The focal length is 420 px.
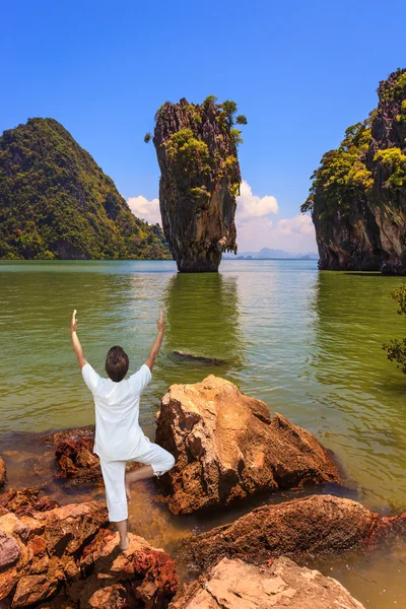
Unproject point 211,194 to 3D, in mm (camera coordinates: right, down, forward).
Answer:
(1153, -14716, 55656)

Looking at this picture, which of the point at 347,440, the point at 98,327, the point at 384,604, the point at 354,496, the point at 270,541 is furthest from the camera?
the point at 98,327

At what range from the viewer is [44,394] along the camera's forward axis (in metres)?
9.12

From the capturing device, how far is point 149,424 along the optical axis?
749 cm

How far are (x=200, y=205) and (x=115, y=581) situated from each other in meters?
54.4

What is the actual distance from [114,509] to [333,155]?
2798 inches

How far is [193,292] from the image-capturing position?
107 feet

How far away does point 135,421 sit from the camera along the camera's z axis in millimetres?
3527

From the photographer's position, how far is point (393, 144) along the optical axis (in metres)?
47.8

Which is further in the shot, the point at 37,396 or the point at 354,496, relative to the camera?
the point at 37,396

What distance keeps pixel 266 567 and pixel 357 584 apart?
2.77ft

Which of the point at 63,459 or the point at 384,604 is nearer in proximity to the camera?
the point at 384,604

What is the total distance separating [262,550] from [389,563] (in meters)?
1.17

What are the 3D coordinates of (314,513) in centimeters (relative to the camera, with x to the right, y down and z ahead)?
(113, 212, 423)

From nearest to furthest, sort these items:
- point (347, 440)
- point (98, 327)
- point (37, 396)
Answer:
point (347, 440)
point (37, 396)
point (98, 327)

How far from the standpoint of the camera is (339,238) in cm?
6619

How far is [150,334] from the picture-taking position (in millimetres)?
16438

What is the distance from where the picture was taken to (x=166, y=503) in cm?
491

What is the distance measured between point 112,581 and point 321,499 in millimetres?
2261

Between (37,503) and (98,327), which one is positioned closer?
(37,503)

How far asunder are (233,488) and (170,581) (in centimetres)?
168

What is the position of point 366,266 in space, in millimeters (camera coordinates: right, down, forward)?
(25361, -5889, 64438)

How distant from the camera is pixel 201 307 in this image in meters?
24.1
